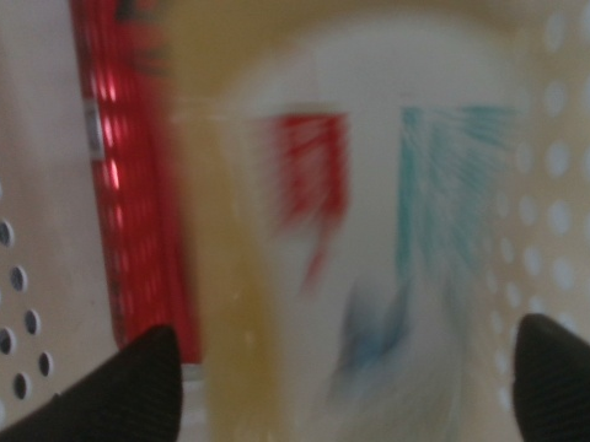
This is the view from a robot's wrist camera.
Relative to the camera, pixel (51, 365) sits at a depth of 8in.
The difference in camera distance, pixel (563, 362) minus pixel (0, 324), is -4in.
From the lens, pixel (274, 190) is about 8in away.
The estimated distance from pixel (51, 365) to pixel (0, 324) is 1in.
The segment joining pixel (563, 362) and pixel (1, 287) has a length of 7in.
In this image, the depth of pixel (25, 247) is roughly 8in.
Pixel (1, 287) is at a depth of 7in.
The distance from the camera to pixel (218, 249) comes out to 8in.
